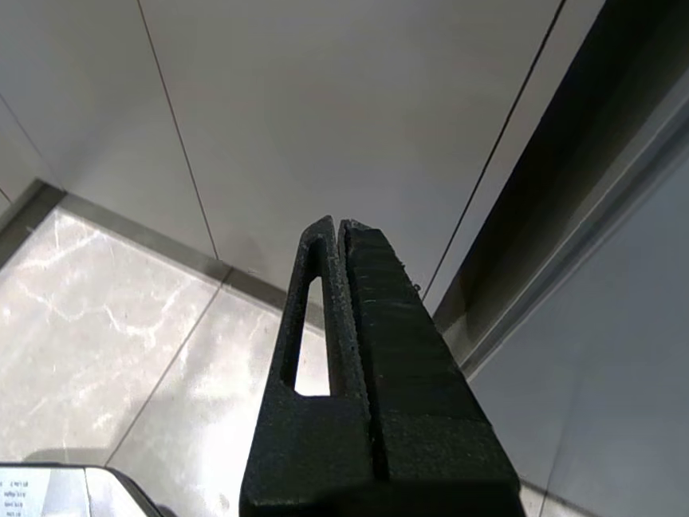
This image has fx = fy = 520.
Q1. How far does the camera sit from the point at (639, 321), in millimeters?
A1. roughly 320 mm

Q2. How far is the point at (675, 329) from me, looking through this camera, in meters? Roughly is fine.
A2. roughly 0.31 m

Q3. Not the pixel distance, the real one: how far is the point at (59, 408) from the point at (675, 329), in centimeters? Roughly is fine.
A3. roughly 84 cm

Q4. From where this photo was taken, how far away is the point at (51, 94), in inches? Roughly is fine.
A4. roughly 24 in

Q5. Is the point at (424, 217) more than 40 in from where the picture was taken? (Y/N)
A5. N

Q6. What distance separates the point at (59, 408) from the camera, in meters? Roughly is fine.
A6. roughly 0.80 m

